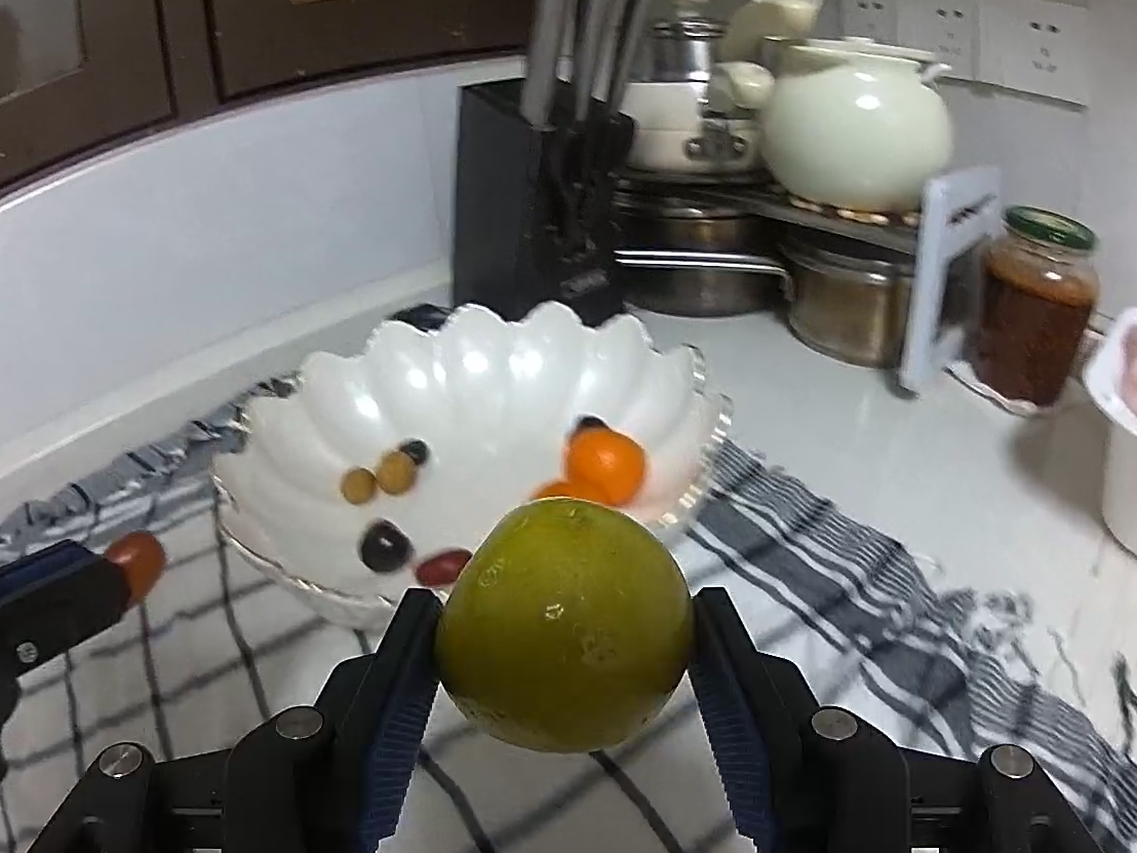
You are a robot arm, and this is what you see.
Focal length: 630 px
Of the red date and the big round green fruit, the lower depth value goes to the big round green fruit.
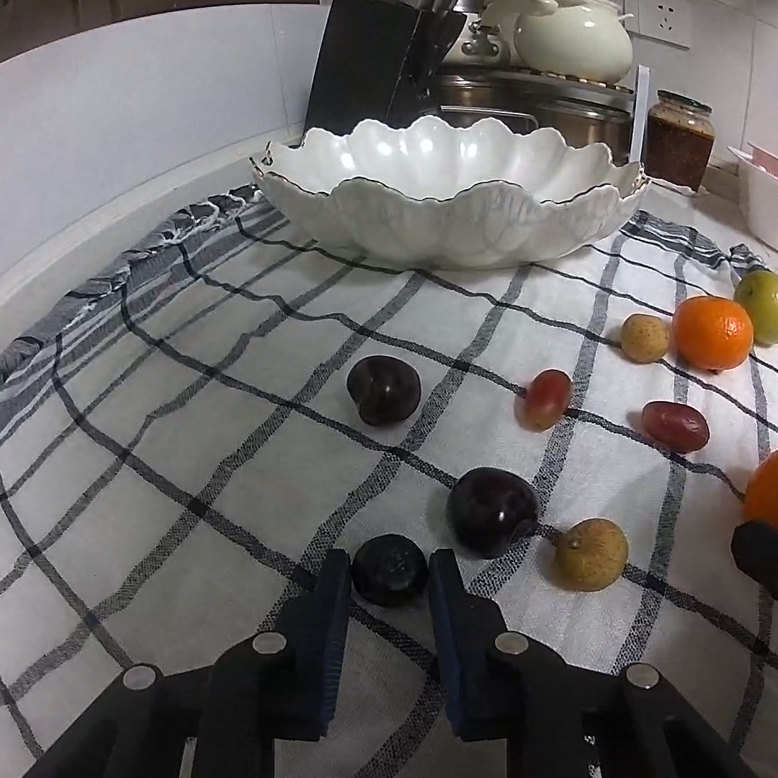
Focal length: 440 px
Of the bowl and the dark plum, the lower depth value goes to the dark plum.
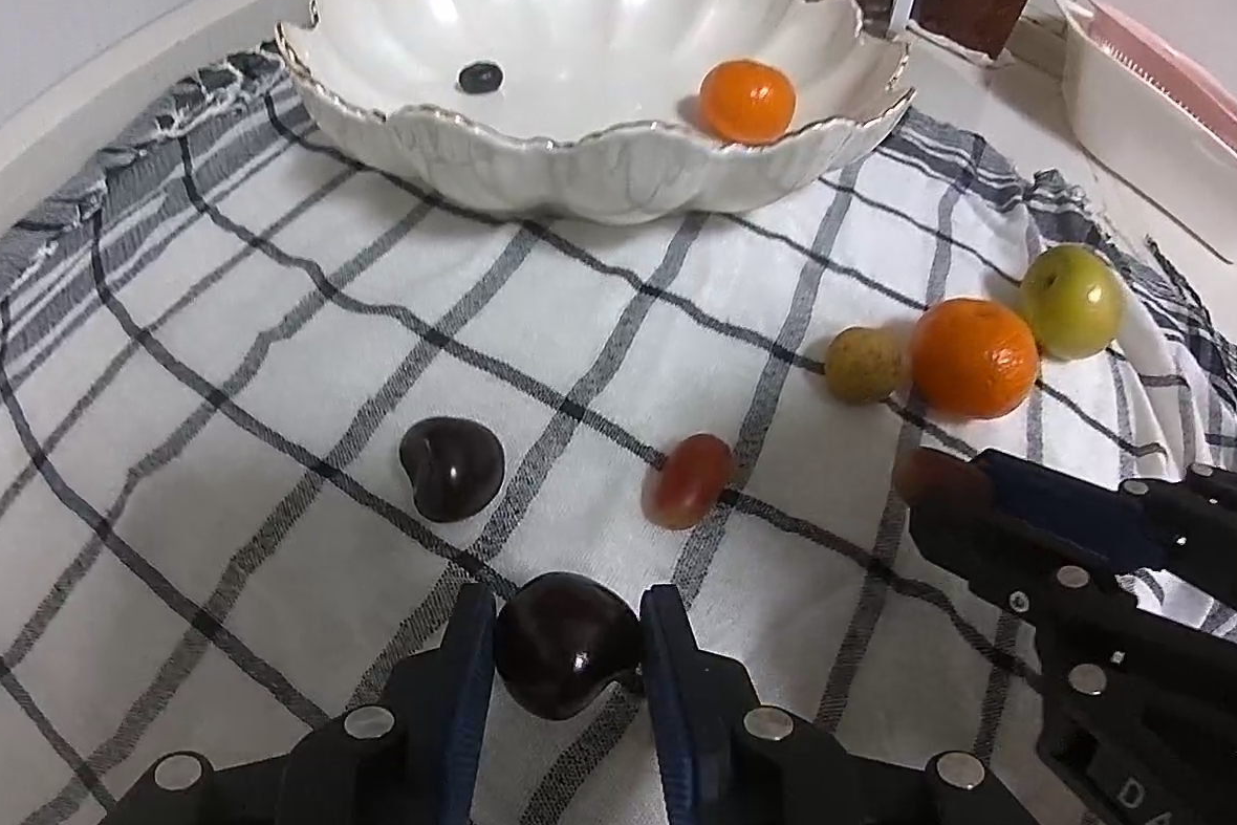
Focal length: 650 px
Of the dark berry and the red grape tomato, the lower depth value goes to the red grape tomato.
